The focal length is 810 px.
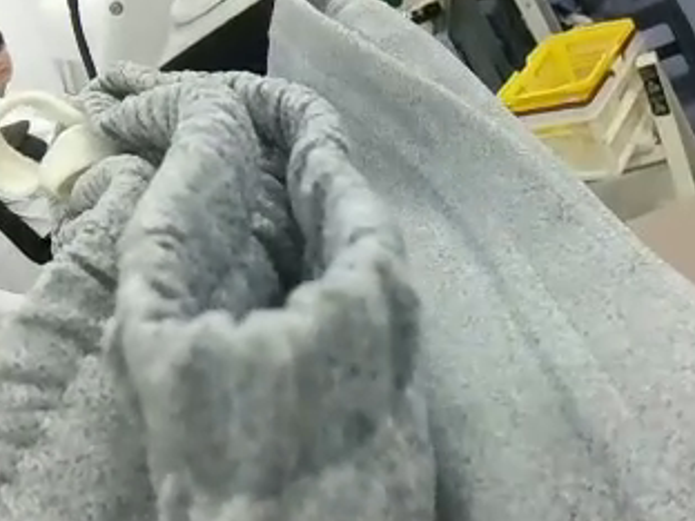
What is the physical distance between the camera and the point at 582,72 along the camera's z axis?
68.77 inches

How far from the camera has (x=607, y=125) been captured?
1.71 m

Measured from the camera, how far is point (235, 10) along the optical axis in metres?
0.30

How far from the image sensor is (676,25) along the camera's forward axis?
2.56 metres

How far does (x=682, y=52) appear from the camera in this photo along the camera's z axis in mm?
2624

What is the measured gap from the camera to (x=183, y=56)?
324mm
